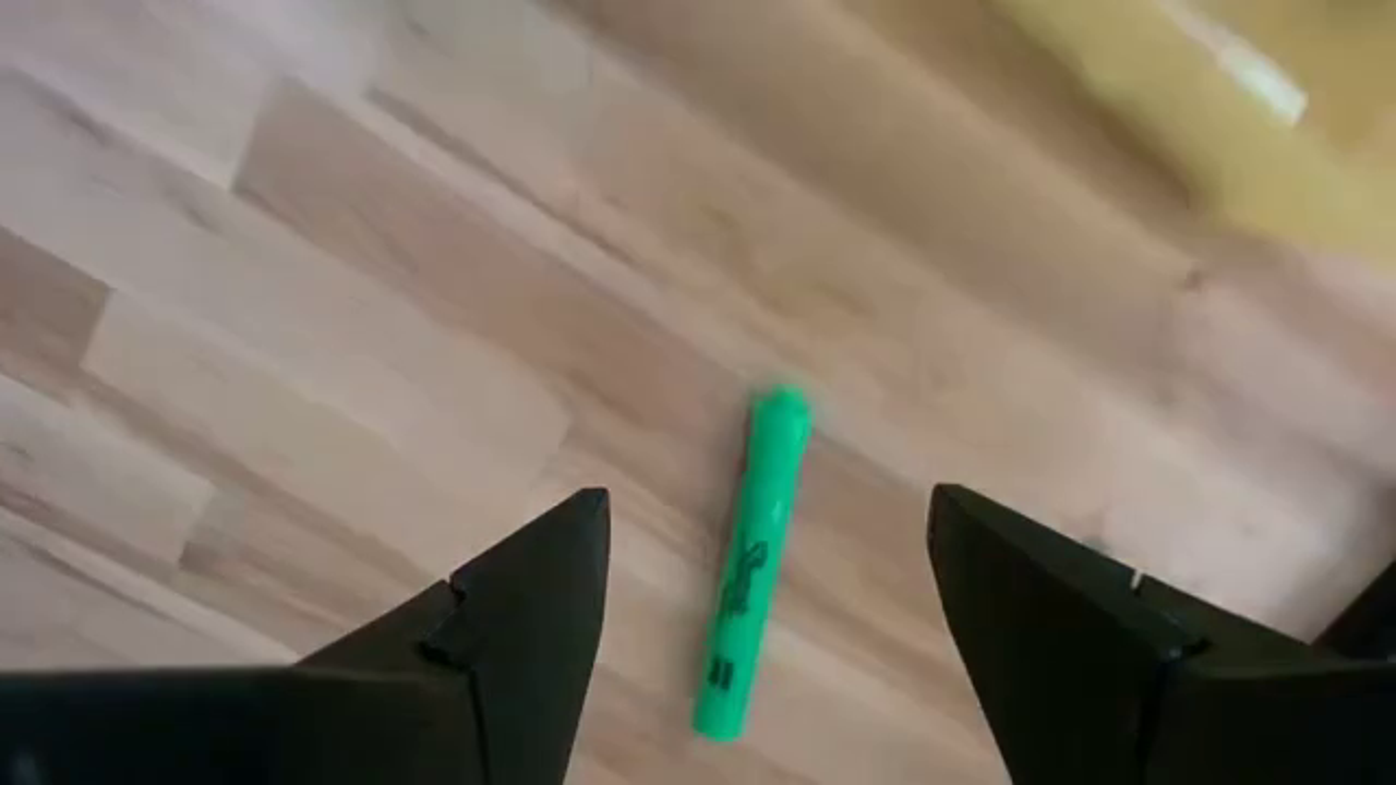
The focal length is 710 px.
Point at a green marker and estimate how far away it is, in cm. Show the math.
Position in the image: (749, 559)
Endpoints: (725, 557), (780, 568)
Span in pixels = √((780 - 725)² + (568 - 557)²) = 56 px
True span ≈ 1.8 cm
Distance from the camera = focal length × true span / span in pixels = 710 × 1.8 / 56 = 22.8 cm
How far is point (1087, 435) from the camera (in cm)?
22.6
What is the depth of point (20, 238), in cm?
20.6
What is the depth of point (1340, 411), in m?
0.225
